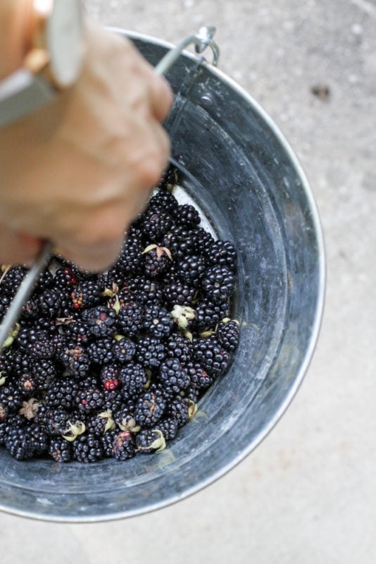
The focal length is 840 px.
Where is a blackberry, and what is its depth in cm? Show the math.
Pixel: (173, 376)
Edge pixels: (167, 359), (177, 393)
Apparent size = √((177 − 167)² + (393 − 359)²) = 35 px
Actual size ≈ 2.1 cm
Distance from the camera = focal length × actual size ÷ apparent size = 840 × 2.1 ÷ 35 = 50.4 cm
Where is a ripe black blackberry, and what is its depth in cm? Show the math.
Pixel: (210, 354)
Edge pixels: (198, 338), (223, 371)
Apparent size = √((223 − 198)² + (371 − 338)²) = 41 px
Actual size ≈ 2.4 cm
Distance from the camera = focal length × actual size ÷ apparent size = 840 × 2.4 ÷ 41 = 49.2 cm
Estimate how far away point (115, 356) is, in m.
0.489
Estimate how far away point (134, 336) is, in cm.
49.5
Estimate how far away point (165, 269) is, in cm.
50.8
